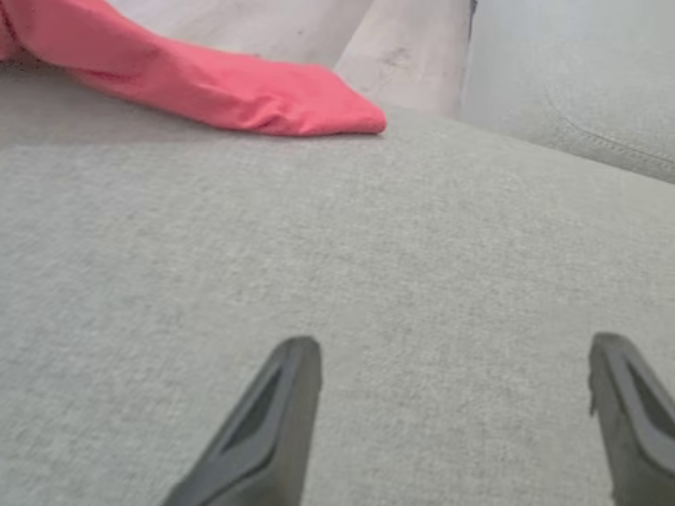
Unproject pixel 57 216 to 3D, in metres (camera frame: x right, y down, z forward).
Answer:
(-0.103, -0.013, 0.274)

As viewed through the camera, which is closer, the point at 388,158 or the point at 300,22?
the point at 388,158

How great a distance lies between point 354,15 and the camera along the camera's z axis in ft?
5.695

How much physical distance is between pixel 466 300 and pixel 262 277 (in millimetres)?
79

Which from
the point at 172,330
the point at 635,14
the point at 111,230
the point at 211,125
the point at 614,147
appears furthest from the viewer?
the point at 635,14

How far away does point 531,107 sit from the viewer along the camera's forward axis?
0.646 metres

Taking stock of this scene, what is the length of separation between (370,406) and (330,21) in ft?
5.130

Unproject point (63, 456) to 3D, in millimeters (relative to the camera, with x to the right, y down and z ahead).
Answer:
(-73, 56, 193)

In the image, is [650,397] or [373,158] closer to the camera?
[650,397]

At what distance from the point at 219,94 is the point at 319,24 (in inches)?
53.73

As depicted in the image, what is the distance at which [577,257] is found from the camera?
0.306 meters

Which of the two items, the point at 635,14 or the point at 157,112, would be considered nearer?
the point at 157,112

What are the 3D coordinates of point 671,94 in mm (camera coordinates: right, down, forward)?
(324, -156, 629)

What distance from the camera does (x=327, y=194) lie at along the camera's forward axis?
1.032 feet

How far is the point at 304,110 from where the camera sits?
372 mm

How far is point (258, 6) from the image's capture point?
5.395 ft

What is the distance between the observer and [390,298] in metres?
0.261

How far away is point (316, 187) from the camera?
317mm

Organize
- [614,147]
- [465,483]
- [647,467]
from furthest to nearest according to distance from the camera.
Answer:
[614,147], [465,483], [647,467]

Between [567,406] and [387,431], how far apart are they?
6.7 centimetres

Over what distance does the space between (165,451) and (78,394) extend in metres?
0.032

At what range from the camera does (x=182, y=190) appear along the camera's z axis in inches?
11.80

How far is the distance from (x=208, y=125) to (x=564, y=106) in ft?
1.270
